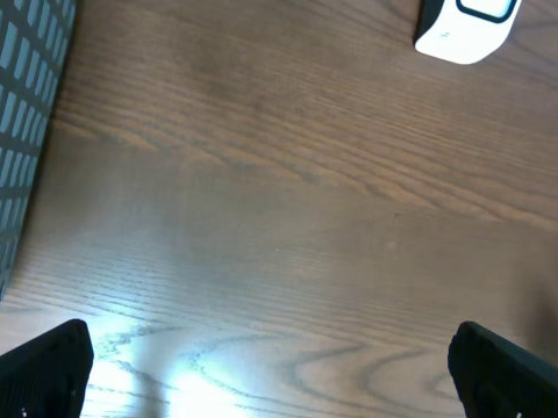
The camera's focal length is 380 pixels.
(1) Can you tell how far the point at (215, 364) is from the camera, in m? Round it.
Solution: 0.41 metres
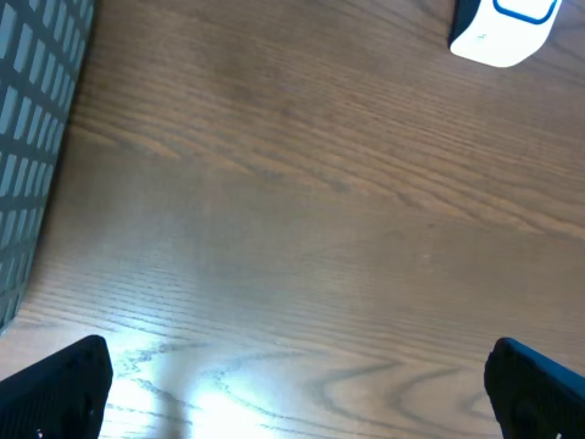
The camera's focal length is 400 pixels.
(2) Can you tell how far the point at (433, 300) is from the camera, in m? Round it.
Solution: 0.46 metres
